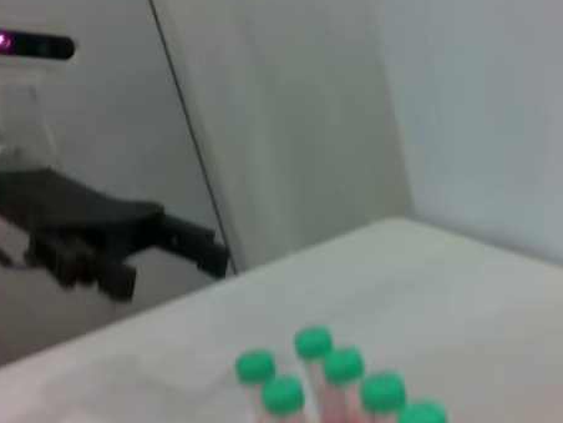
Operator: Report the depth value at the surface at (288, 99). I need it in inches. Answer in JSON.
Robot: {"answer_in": 60.9}
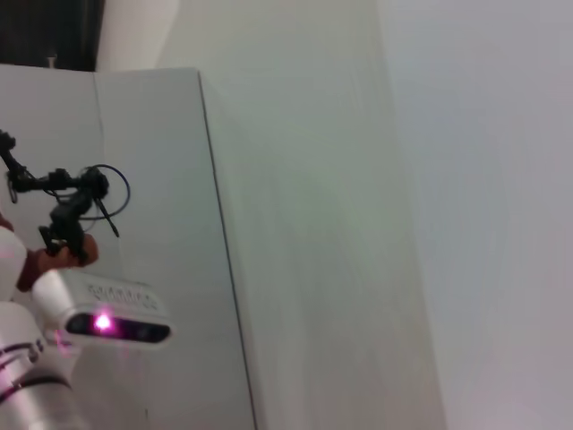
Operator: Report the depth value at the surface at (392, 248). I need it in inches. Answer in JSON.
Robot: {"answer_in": 42.4}
